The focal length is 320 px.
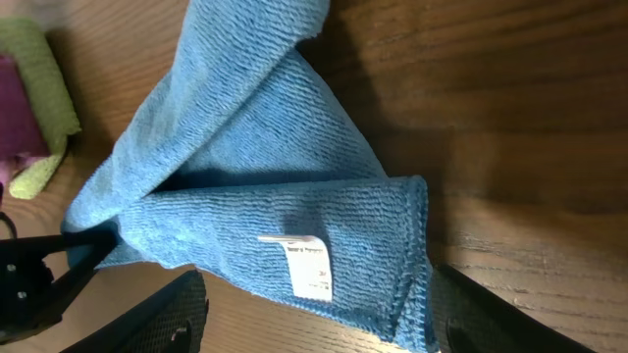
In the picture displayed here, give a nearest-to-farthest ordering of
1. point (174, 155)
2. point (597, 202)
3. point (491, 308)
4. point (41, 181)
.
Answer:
point (491, 308), point (597, 202), point (174, 155), point (41, 181)

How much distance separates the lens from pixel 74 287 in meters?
0.235

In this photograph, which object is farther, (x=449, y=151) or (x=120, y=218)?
(x=120, y=218)

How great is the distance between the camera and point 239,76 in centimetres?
12.1

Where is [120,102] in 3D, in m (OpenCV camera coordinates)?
(-0.153, -0.058, 0.253)

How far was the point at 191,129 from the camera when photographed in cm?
13.5

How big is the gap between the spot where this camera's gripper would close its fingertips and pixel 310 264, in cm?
2.3

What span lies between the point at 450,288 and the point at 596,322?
2.48 inches

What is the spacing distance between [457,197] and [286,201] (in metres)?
0.065

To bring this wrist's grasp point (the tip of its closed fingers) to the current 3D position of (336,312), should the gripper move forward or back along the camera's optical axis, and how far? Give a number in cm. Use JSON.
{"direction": "forward", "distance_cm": 2.0}

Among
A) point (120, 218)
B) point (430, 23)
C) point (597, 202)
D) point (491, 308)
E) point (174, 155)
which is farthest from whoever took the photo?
point (120, 218)

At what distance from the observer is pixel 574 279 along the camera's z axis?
0.340 feet

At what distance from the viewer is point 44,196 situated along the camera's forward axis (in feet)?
1.213

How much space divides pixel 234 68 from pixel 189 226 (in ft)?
0.268

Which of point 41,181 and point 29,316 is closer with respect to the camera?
point 29,316

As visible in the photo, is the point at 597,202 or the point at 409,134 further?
the point at 409,134

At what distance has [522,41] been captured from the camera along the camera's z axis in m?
0.105

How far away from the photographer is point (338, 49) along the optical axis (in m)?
0.143

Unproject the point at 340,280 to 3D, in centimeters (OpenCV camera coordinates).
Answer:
(1.0, 3.7, 11.1)

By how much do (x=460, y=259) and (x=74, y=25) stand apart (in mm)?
361

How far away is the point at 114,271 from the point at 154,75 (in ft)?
0.609

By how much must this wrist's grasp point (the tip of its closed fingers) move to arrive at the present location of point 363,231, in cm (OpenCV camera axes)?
(1.7, -1.7, 0.8)

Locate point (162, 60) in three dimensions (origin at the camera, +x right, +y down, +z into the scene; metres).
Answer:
(-0.102, -0.079, 0.217)

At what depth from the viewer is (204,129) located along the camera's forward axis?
13.5cm

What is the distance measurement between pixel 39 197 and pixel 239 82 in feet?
1.309

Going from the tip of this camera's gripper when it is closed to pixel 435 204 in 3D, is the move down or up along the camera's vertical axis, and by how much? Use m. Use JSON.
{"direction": "up", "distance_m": 0.023}

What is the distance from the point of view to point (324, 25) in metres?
0.145
